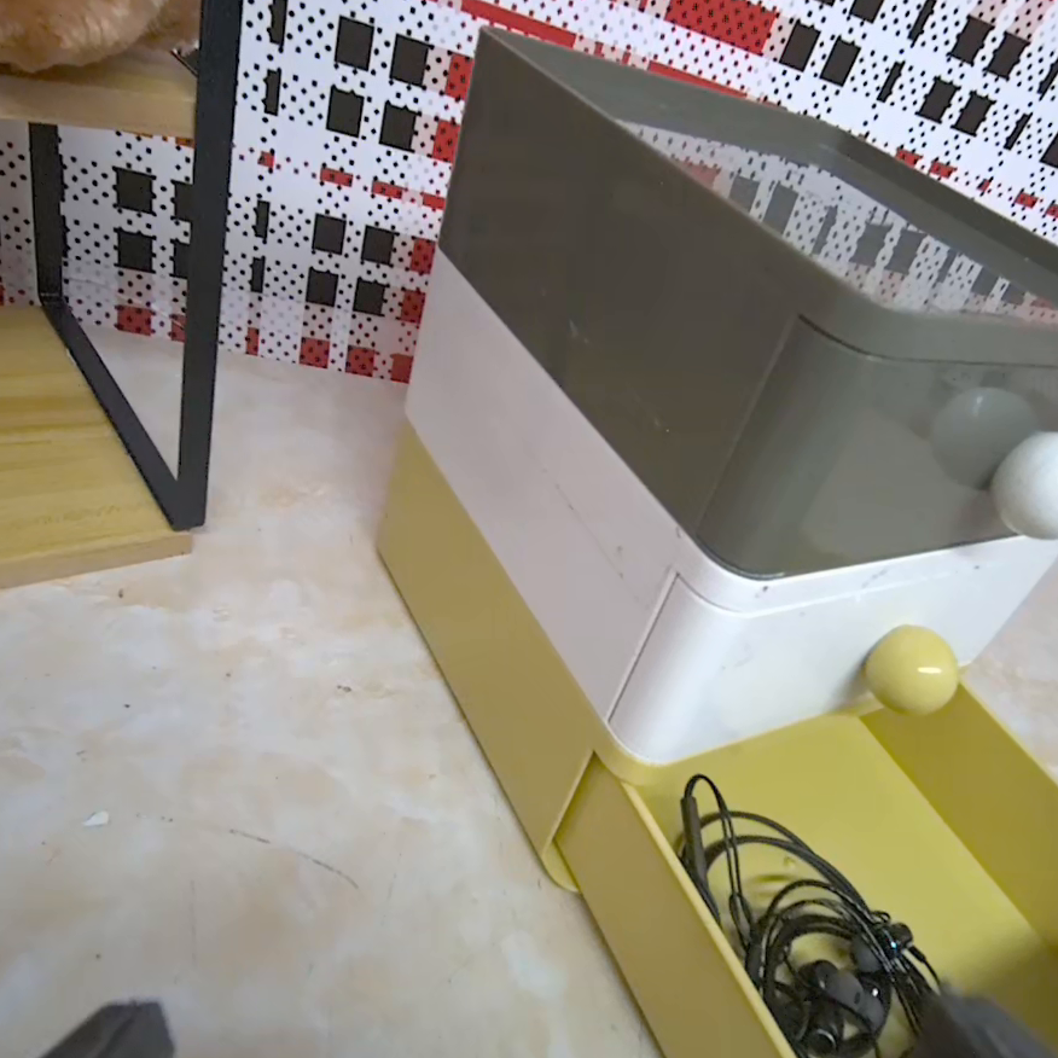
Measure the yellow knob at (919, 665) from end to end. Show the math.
Real size ≈ 2.8 cm
Edge pixels: (881, 703), (945, 640)
Apparent size = √((945 − 881)² + (703 − 640)²) = 90 px
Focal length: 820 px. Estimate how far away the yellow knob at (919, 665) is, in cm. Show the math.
Depth = focal length × real size ÷ apparent size = 820 × 2.8 ÷ 90 = 25.5 cm
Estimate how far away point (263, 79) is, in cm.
45.2
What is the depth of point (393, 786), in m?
0.311
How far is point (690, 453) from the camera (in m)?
0.213
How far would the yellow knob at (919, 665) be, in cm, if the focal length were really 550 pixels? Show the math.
Depth = focal length × real size ÷ apparent size = 550 × 2.8 ÷ 90 = 17.1 cm
